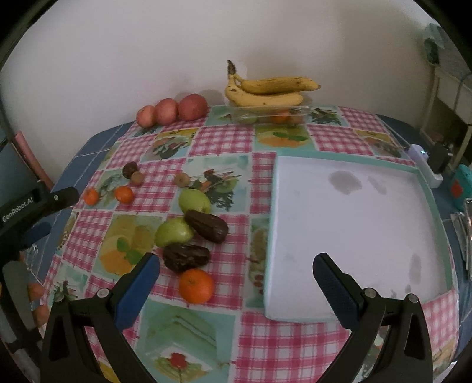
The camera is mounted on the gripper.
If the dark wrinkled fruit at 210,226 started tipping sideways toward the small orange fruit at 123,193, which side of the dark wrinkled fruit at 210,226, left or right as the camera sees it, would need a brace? left
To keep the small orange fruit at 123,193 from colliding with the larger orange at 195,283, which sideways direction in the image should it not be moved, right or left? right
